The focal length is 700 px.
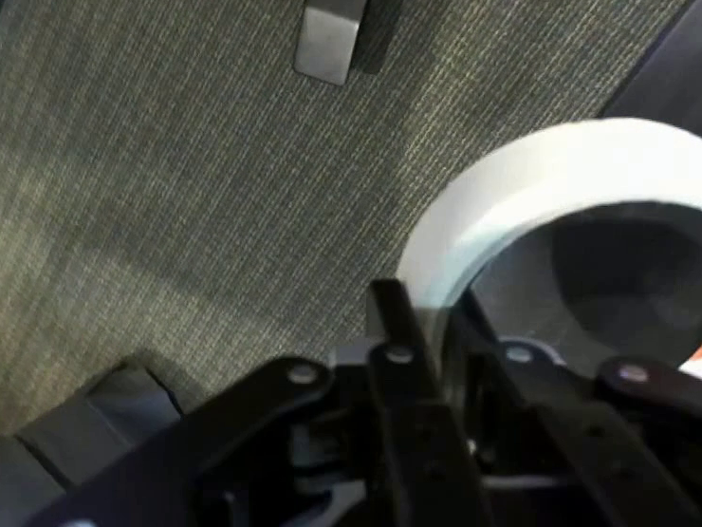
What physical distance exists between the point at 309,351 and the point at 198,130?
0.421 metres

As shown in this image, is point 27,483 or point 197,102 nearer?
point 27,483

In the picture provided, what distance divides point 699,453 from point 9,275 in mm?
1467

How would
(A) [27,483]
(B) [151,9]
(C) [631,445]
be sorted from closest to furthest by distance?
(C) [631,445] → (A) [27,483] → (B) [151,9]

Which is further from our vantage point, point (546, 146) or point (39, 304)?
point (39, 304)

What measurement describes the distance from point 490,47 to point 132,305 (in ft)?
2.570

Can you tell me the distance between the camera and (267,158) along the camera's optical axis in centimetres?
113.1

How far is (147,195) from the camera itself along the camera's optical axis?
1224 millimetres

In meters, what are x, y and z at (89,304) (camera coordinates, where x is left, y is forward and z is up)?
(0.512, 1.329, -0.080)

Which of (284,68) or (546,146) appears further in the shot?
(284,68)

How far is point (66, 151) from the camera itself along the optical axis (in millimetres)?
1256

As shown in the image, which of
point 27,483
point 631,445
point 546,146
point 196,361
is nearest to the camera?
point 631,445

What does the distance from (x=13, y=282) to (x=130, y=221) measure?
333mm

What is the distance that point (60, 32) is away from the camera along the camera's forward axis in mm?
1196

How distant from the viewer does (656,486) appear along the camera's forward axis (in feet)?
0.296

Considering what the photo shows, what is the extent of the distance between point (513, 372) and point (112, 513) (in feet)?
0.239

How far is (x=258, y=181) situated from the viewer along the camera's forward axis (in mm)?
1147

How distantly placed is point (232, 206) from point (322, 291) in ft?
0.689

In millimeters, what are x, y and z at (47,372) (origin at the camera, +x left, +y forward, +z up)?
(633, 1410, -228)

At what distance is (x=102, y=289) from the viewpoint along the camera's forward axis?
1309mm

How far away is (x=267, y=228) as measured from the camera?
1.162 metres

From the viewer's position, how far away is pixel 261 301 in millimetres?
1200

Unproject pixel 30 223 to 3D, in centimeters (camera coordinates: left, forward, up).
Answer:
(62.9, 132.5, 7.8)
